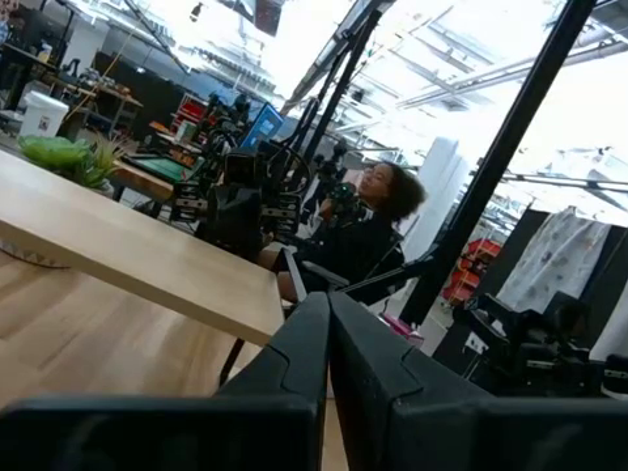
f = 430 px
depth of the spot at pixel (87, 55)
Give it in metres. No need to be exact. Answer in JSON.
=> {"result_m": 4.13}
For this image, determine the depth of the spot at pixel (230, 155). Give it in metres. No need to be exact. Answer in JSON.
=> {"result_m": 0.61}
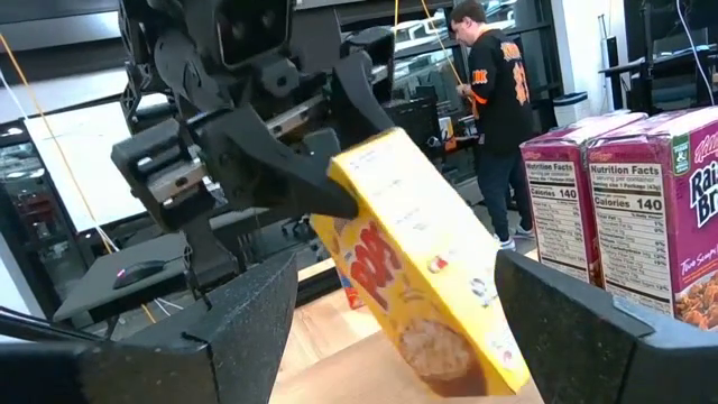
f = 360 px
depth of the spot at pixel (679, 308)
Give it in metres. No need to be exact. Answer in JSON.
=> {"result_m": 0.18}
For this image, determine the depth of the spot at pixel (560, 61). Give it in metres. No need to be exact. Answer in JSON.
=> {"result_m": 4.38}
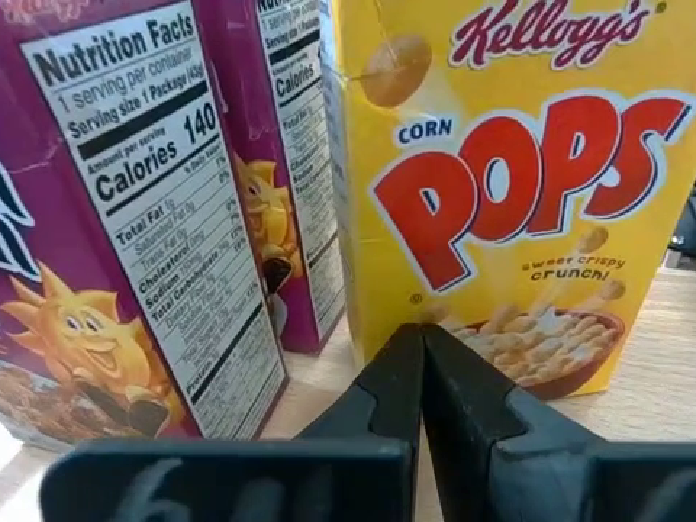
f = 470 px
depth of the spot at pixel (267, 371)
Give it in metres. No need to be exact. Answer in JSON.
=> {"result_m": 0.14}
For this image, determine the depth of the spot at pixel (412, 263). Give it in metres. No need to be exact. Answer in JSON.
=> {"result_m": 0.10}
